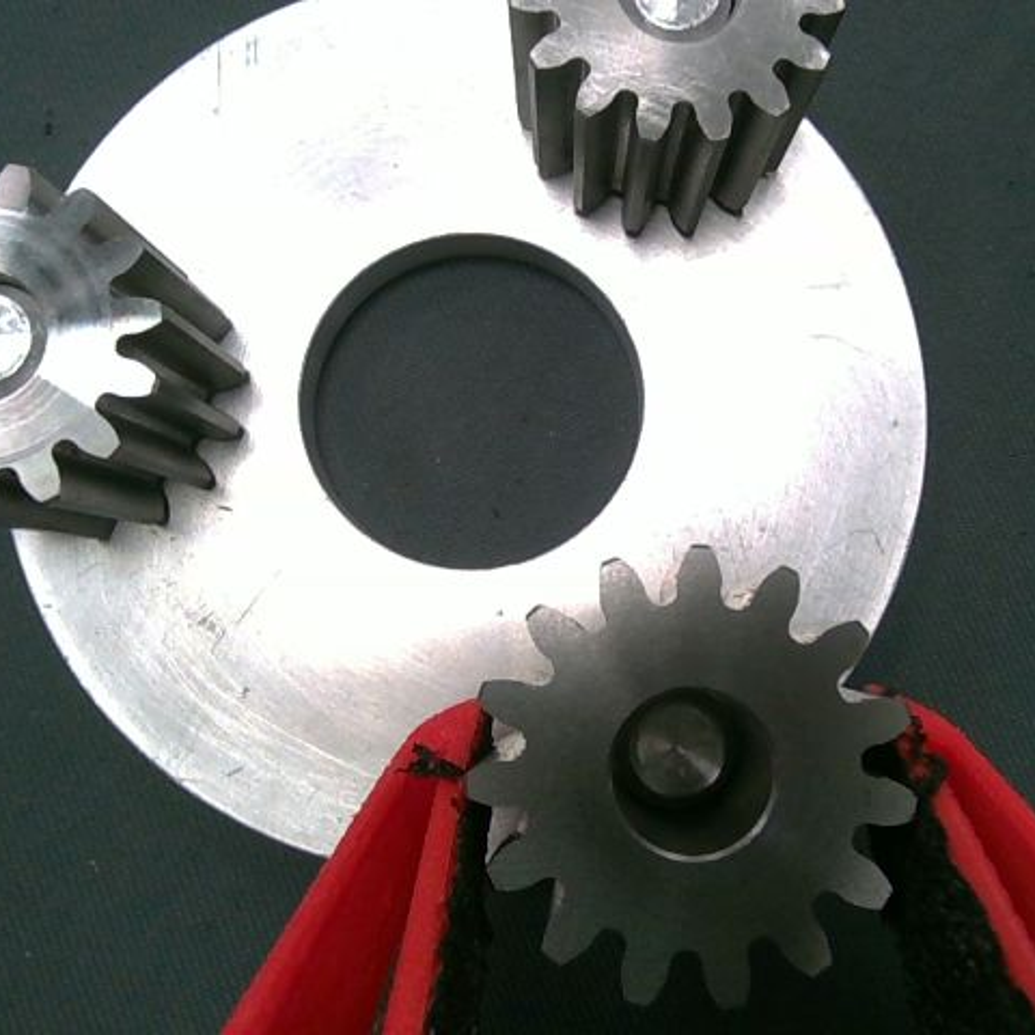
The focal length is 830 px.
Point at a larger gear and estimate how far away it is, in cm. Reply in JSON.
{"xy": [688, 781], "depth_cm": 8.5}
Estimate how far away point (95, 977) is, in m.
0.120
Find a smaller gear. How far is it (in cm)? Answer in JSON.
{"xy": [65, 356], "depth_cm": 9.6}
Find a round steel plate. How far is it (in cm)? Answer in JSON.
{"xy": [257, 641], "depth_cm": 12.0}
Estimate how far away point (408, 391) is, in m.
0.131
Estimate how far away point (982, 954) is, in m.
0.066
